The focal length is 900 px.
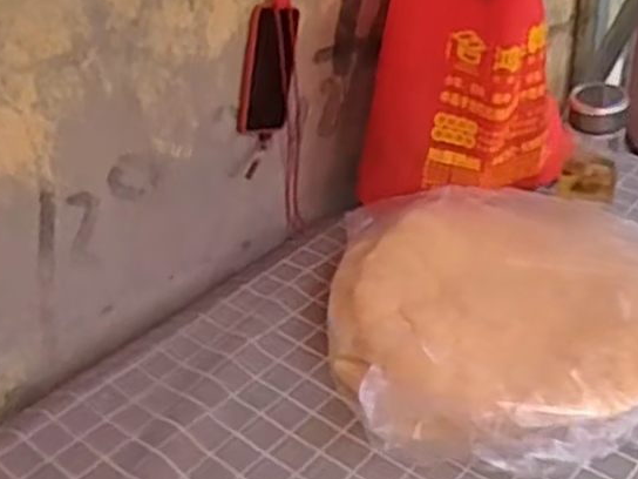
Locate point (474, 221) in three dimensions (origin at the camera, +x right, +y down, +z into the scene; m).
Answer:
(0.180, -0.021, 1.044)

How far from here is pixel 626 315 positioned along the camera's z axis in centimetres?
92.2

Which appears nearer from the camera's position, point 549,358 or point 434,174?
point 549,358

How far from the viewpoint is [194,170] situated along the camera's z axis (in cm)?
108.0

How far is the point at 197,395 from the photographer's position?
897mm

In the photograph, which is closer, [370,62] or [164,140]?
[164,140]

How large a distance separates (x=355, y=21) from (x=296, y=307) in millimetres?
429

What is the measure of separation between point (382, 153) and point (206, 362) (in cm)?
41.2

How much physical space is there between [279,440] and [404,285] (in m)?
0.241

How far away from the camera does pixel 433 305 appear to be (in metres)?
0.976

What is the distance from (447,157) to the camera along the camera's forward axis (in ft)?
3.693

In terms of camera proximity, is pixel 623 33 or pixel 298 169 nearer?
pixel 298 169

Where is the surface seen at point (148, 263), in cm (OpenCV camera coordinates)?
(-20.3, 2.9, 106.5)

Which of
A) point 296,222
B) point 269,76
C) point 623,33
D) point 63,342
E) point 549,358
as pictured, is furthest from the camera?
point 623,33

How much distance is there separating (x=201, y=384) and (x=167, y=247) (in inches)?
9.00

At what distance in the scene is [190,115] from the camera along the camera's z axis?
1.056 m

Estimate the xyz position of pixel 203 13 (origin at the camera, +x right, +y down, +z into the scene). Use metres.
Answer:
(-0.131, -0.257, 1.024)

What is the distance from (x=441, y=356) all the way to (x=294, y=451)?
0.172m

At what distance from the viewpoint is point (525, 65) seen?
1.077 m

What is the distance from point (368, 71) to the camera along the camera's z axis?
1261mm

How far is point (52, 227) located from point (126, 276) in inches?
4.77

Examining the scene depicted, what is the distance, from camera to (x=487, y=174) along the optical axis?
3.685ft

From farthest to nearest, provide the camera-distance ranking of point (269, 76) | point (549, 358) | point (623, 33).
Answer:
point (623, 33) → point (269, 76) → point (549, 358)
